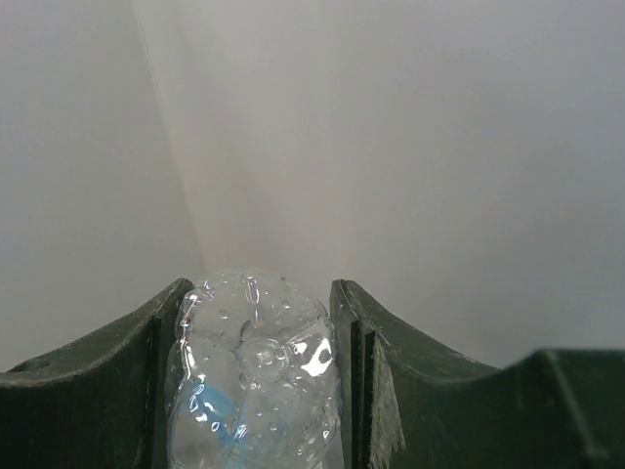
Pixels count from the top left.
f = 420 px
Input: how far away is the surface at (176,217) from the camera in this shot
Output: Estimated at 51.3 centimeters.
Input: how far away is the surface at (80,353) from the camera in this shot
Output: Estimated at 7.7 centimeters.
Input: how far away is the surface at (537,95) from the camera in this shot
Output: Estimated at 21.0 centimeters.
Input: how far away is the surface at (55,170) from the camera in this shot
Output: Estimated at 41.4 centimeters.
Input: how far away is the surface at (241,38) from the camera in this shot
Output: Estimated at 34.6 centimeters.
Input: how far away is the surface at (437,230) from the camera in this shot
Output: Estimated at 27.6 centimeters.
